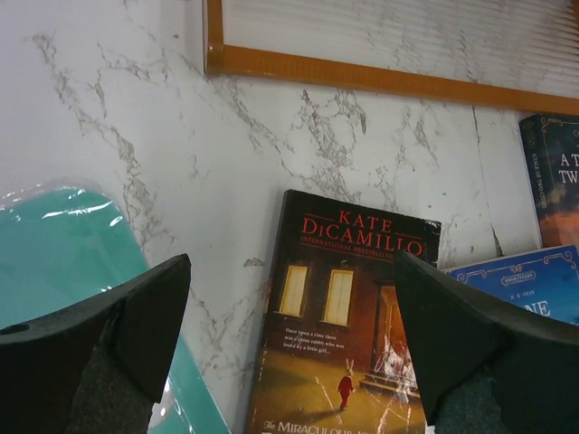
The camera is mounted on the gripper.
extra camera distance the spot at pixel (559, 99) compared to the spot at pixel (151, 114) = 13 cm
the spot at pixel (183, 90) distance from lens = 28 cm
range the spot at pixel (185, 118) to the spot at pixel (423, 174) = 22 cm
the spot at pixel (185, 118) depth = 27 cm
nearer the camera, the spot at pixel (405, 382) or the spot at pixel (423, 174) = the spot at pixel (405, 382)
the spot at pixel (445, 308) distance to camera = 10 cm
